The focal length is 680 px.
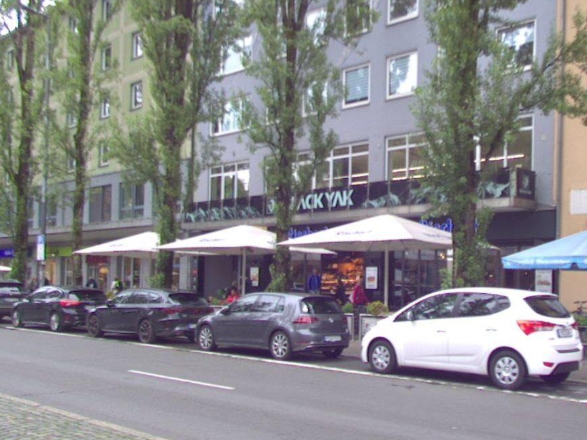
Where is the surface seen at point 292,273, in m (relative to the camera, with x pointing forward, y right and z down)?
(22.49, 0.02, 1.73)

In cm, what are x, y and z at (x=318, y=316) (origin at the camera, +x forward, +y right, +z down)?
(1417, 54, 197)

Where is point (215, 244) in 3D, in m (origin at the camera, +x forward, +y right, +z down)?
(23.93, -2.63, 0.86)

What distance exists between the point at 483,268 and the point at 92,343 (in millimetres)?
10335

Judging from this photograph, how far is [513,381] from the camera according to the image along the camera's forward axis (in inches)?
401

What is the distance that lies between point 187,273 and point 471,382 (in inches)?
1026

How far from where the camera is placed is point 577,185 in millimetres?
20732

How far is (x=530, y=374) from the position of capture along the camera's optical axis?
10.1 metres

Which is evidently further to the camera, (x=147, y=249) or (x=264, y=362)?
(x=147, y=249)

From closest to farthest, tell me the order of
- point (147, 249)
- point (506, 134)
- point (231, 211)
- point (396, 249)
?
point (506, 134), point (396, 249), point (147, 249), point (231, 211)

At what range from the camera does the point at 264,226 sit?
3114cm

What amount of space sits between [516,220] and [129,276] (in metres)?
27.3

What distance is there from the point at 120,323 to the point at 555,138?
47.3 ft

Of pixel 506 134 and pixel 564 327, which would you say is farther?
pixel 506 134

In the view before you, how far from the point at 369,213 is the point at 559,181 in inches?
275

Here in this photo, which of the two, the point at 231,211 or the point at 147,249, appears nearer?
the point at 147,249

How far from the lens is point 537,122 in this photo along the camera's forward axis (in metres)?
22.0

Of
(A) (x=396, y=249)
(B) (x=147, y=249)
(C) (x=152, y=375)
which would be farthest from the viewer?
(B) (x=147, y=249)

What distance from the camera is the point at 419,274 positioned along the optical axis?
25353mm

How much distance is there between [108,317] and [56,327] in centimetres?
327

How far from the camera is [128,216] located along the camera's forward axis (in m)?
41.6

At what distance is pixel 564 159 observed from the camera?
21.2m

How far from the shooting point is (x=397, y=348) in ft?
39.0
